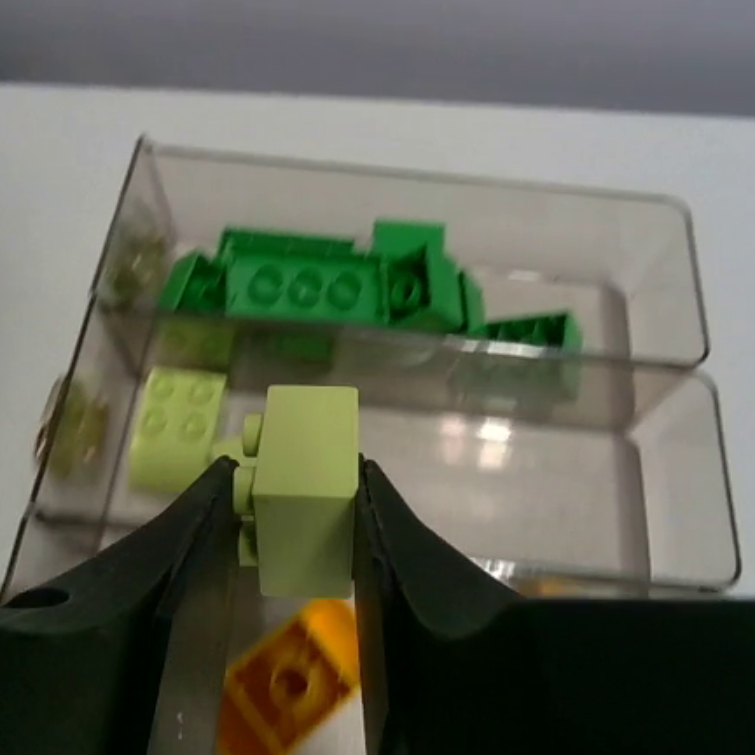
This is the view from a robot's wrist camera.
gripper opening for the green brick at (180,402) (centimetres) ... 3
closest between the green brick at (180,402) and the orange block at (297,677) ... orange block
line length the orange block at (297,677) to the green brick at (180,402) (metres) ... 0.12
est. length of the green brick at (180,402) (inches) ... 2
